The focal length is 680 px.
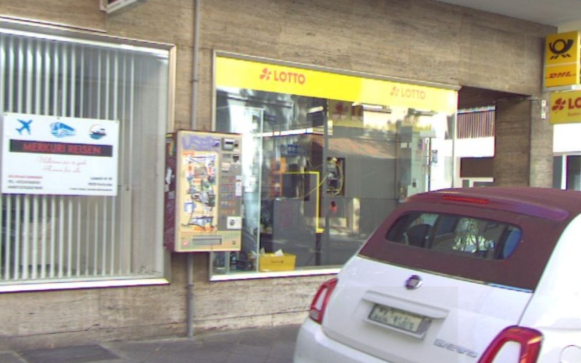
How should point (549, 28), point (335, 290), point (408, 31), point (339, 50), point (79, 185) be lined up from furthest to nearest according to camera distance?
point (549, 28), point (408, 31), point (339, 50), point (79, 185), point (335, 290)

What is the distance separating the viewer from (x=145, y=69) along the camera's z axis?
249 inches

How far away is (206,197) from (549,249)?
10.6ft

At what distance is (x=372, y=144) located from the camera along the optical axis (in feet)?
27.7

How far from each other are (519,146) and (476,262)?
258 inches

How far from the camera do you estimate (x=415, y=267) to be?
11.6 ft

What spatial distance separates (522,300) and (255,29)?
425 centimetres

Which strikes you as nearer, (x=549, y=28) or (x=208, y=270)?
(x=208, y=270)

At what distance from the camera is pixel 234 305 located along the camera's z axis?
6457mm

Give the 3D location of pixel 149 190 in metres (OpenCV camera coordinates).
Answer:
(-1.32, 0.08, 6.22)

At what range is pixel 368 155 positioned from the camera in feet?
27.6

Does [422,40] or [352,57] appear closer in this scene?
[352,57]

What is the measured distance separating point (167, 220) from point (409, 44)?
148 inches

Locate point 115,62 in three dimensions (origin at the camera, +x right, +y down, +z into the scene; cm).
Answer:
(-184, -121, 693)

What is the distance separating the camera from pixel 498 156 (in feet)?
32.2

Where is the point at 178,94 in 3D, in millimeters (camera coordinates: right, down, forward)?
(-1032, -778, 6162)

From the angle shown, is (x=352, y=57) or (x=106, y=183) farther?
(x=352, y=57)

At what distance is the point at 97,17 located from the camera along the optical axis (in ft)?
18.4

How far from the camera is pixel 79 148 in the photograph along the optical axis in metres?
5.63

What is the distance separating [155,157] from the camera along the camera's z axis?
20.2ft

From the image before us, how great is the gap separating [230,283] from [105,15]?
2676 millimetres

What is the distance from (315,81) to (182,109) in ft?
5.48

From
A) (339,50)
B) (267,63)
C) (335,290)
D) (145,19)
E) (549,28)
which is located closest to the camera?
(335,290)
